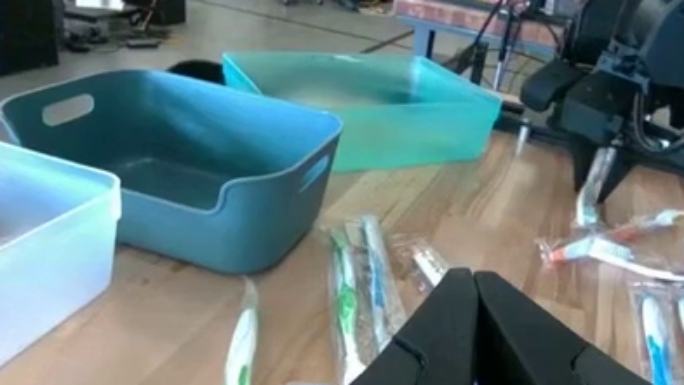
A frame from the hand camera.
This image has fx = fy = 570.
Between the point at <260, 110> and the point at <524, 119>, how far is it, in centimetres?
From the point at <524, 119> to the point at <260, 110> it is 37.7cm.
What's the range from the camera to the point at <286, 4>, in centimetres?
The point at <286, 4> appears at a camera distance of 534.2cm.
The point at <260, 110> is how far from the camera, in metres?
The z-distance from the camera to the point at <260, 110> is 0.472m.
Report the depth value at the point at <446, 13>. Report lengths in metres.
The point at <446, 13> has a depth from the camera of 1.762m.
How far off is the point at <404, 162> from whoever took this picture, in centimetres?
The depth of the point at <404, 162> is 57.7cm.
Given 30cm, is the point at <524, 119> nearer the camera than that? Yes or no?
No
